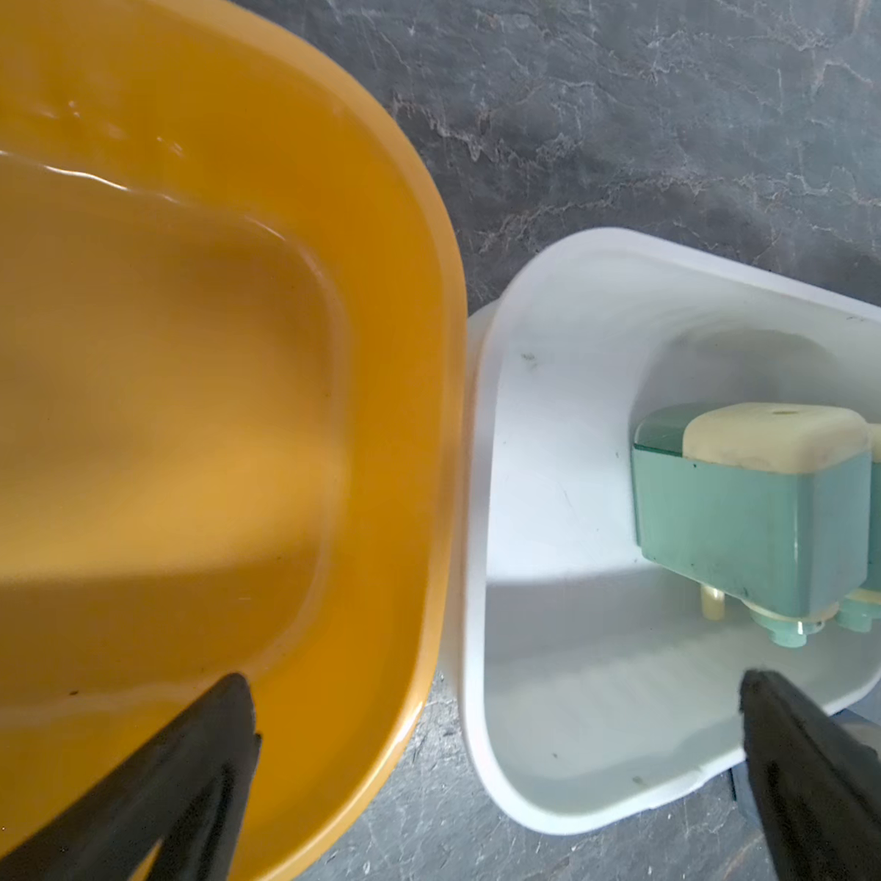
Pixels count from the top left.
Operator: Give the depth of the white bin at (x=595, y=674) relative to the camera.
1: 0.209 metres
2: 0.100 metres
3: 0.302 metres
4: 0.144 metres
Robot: 1
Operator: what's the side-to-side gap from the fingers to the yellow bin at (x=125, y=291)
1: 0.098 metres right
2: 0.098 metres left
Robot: 2
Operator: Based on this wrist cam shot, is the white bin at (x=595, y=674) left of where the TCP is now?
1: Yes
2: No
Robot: 2
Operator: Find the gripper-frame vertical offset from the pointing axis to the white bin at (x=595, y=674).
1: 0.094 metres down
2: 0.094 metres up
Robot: 1
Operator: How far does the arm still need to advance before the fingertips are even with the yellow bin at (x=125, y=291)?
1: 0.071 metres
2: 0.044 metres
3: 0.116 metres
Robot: 1
